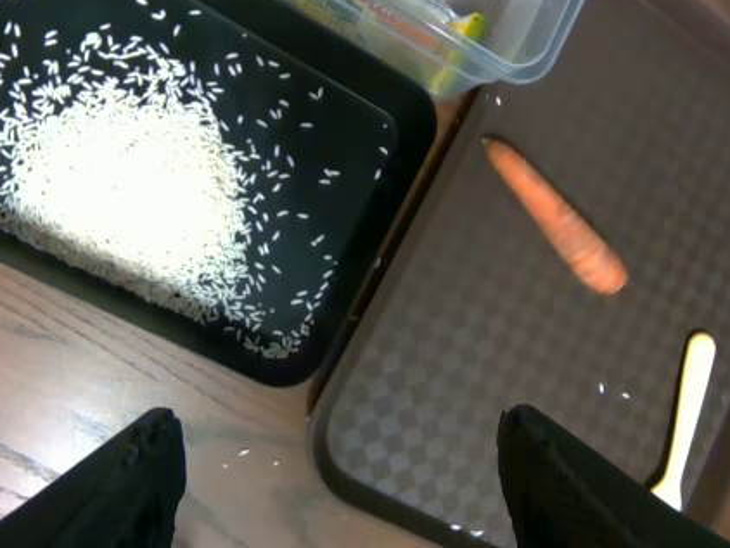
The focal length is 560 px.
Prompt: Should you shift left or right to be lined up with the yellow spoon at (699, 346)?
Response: right

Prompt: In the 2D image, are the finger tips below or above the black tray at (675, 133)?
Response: below

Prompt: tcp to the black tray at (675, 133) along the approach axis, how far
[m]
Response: ~0.322 m

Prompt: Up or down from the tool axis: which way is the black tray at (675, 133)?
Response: down

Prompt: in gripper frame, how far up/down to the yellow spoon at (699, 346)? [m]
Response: 0.171 m down

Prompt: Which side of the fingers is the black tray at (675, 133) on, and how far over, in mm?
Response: 243 mm to the right

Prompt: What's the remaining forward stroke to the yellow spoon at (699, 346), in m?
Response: ~0.251 m

